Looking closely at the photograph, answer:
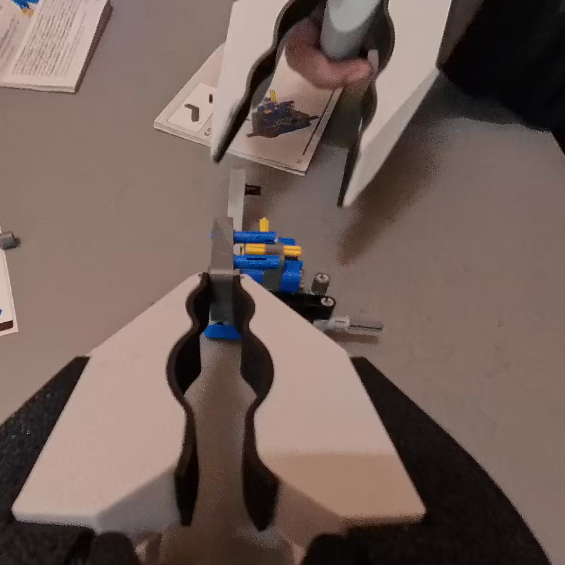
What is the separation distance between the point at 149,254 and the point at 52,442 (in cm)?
15.3

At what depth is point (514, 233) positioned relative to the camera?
0.891ft

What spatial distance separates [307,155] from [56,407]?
0.784 ft

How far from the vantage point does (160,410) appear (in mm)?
78

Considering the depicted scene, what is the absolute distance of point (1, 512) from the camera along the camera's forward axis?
0.181 ft

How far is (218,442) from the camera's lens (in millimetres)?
161

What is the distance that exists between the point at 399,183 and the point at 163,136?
0.15m

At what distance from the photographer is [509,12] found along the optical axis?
30.5 centimetres

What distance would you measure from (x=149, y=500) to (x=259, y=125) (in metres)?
0.27

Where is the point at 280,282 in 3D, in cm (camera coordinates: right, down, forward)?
(-0.3, 0.1, 17.6)

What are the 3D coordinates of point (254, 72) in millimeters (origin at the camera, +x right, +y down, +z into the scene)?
(-14, -86, 183)

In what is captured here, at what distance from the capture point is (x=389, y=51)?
0.629ft

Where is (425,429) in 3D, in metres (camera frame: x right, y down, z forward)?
(0.026, 0.028, 0.081)

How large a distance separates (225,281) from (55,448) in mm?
79

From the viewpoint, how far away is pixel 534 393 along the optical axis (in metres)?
0.20

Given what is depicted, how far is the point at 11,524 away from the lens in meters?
0.05

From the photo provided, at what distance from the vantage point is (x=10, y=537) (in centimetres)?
5.2
